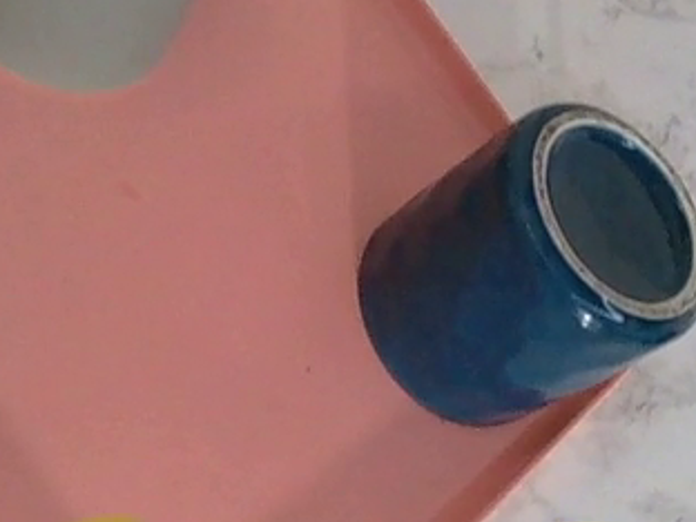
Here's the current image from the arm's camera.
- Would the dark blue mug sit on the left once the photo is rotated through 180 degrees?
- Yes.
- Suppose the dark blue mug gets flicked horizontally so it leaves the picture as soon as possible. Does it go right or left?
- Right.
